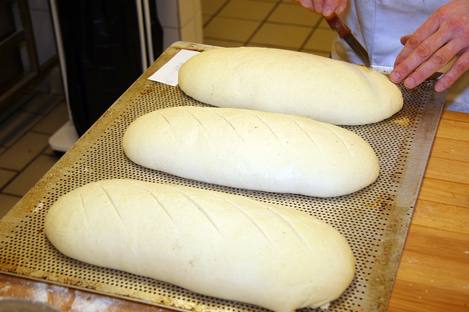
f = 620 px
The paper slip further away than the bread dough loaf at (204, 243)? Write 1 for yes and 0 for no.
1
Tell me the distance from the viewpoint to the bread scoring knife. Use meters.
~0.815 meters
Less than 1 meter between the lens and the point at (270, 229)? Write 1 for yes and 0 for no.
1
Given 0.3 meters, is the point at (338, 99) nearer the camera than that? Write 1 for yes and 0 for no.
0
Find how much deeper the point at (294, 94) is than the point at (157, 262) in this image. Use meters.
~0.171 meters
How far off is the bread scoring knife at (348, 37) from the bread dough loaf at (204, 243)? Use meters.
~0.356 meters
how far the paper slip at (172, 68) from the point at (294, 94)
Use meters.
~0.195 meters
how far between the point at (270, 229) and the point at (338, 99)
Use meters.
~0.234 meters
